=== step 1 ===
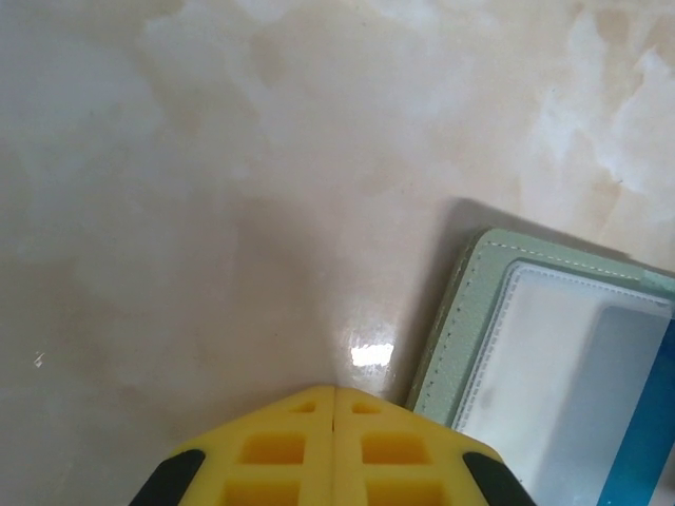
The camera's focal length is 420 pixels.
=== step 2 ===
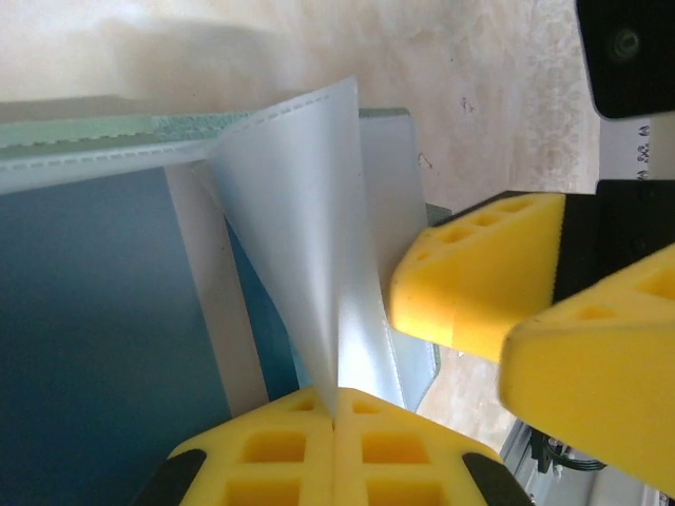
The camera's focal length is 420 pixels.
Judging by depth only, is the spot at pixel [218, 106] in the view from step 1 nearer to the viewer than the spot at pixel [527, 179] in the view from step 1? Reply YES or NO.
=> YES
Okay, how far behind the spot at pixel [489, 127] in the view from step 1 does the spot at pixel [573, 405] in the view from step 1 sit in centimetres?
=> 2.6 centimeters
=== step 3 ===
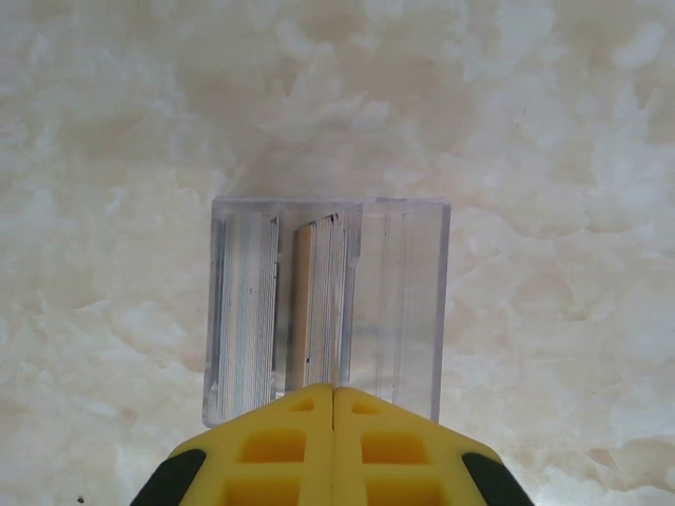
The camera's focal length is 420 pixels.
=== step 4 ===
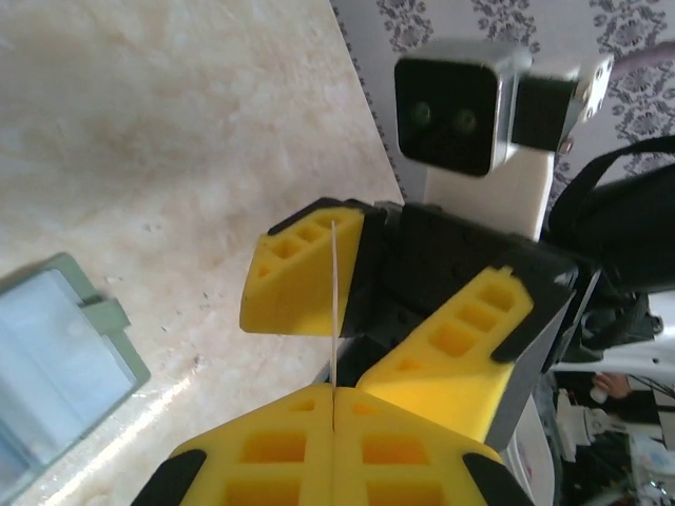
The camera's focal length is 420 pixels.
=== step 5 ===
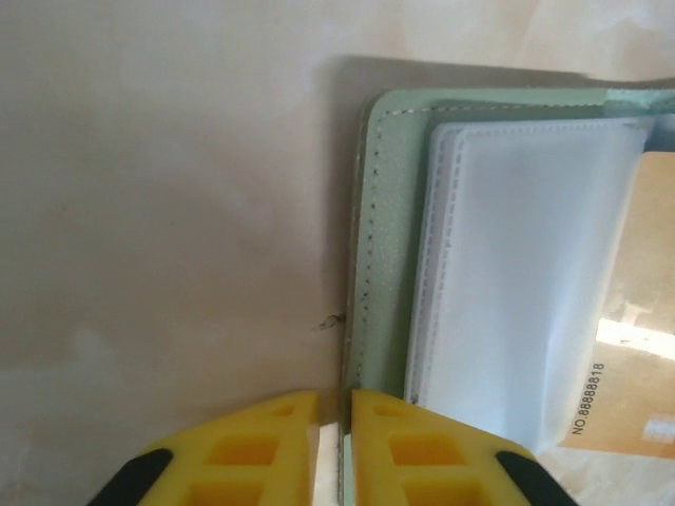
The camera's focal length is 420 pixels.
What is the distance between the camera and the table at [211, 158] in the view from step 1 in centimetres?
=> 7.3 centimeters
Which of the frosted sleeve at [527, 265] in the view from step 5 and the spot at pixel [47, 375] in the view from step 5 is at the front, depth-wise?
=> the spot at pixel [47, 375] in the view from step 5
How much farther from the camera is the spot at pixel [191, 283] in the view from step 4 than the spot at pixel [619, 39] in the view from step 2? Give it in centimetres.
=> 22.3 centimeters
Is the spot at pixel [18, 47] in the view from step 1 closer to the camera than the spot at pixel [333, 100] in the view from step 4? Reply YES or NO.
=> YES
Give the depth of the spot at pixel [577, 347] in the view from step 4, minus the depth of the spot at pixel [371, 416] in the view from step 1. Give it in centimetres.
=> 17.3 centimeters
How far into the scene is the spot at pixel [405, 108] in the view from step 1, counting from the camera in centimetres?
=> 8.1 centimeters
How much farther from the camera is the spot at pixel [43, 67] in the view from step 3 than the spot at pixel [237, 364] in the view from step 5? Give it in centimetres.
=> 16.5 centimeters
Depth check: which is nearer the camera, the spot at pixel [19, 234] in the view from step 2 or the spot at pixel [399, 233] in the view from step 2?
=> the spot at pixel [19, 234] in the view from step 2
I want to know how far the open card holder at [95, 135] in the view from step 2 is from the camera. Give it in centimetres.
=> 6.8 centimeters
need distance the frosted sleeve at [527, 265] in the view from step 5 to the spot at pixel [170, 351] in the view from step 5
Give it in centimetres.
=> 7.4 centimeters
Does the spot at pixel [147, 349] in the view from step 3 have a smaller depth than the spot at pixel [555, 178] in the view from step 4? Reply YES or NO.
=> YES
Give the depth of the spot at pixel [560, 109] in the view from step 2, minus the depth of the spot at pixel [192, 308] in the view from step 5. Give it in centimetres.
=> 26.8 centimeters
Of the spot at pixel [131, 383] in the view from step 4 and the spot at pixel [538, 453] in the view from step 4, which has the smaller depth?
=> the spot at pixel [131, 383] in the view from step 4
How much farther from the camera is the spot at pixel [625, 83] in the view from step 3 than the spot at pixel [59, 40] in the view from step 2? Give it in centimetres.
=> 13.4 centimeters
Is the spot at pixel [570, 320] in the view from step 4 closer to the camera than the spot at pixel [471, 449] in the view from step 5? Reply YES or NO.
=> NO
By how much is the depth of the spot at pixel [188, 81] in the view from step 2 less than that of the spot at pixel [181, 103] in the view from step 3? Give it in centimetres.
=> 14.9 centimeters
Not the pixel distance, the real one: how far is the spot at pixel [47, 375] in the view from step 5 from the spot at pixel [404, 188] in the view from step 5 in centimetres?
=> 6.9 centimeters
